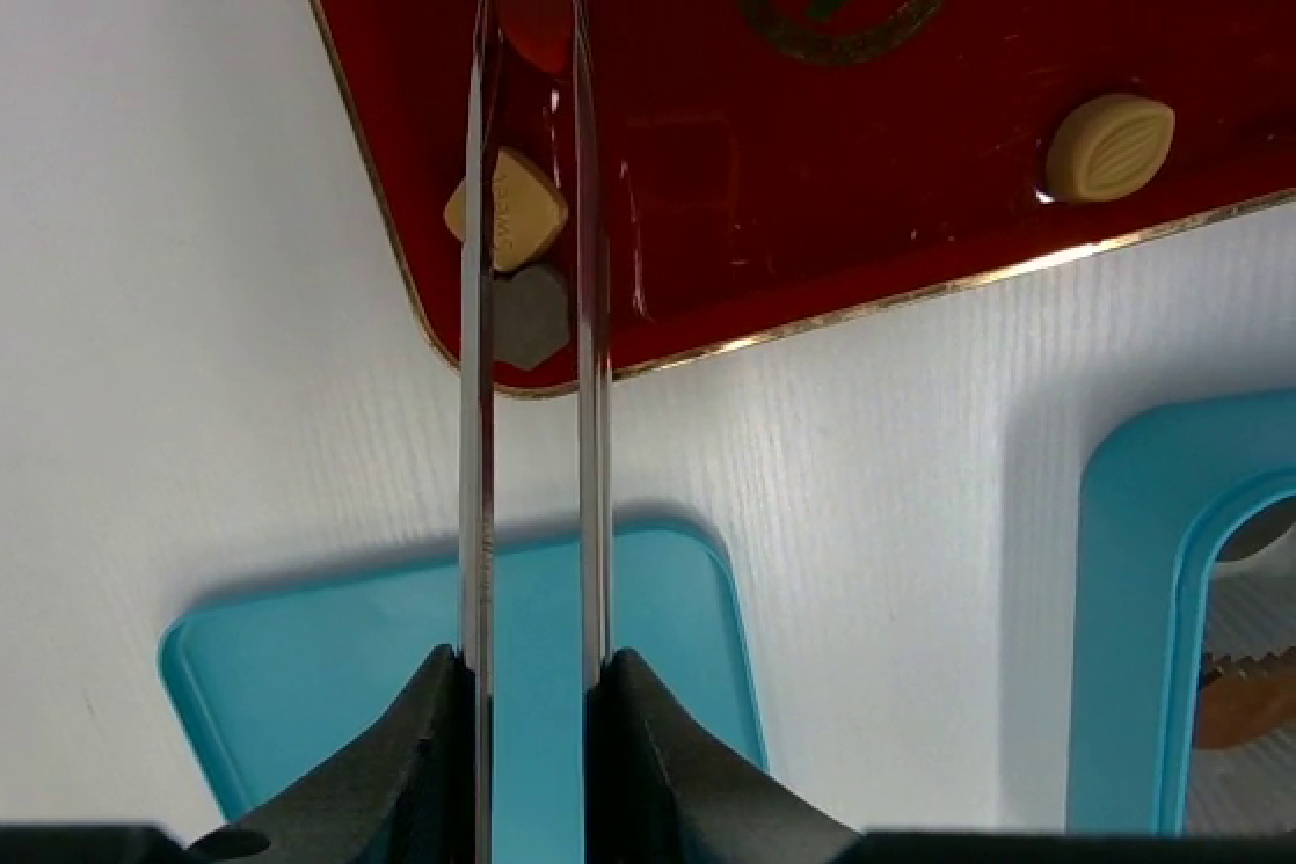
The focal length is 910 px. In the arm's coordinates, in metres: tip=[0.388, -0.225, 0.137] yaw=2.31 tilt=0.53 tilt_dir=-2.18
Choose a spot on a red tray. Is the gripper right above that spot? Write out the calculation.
Red tray: pixel (789, 193)
Spot straight below the gripper: (589, 477)
Offset right in the picture ≈ 0.048 m
Offset up in the picture ≈ 0.075 m
Picture right, in the arm's axes = (cos(yaw), sin(yaw)) = (cos(2.31), sin(2.31)) = (-0.674, 0.739)
Picture up, in the arm's axes = (-sin(yaw), cos(yaw)) = (-0.739, -0.674)
Move = offset right × picture right + offset up × picture up = 0.048 × (-0.674, 0.739) + 0.075 × (-0.739, -0.674) = (-0.088, -0.015) m
Goal = tip + move = (0.388, -0.225) + (-0.088, -0.015) = (0.300, -0.240) m
Length of the move = √((-0.088)² + (-0.015)²) = 0.089 m
Lined up (within 0.02 m)? 0.089 ≥ 0.02, so no
